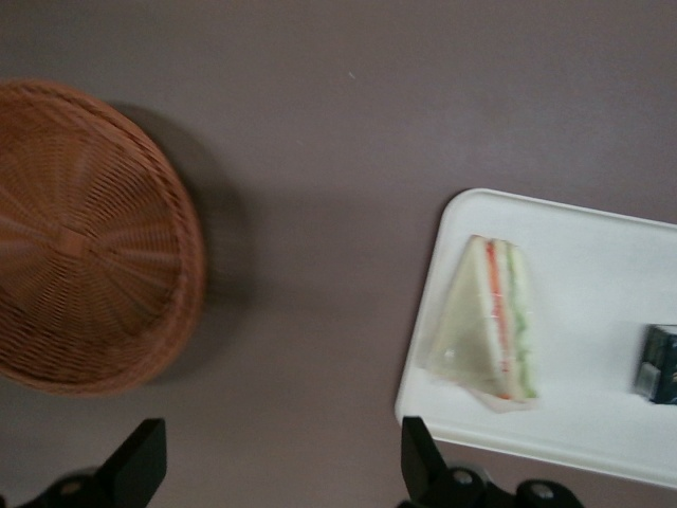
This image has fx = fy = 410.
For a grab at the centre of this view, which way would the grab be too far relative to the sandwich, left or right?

left

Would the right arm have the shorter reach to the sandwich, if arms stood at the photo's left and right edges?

yes

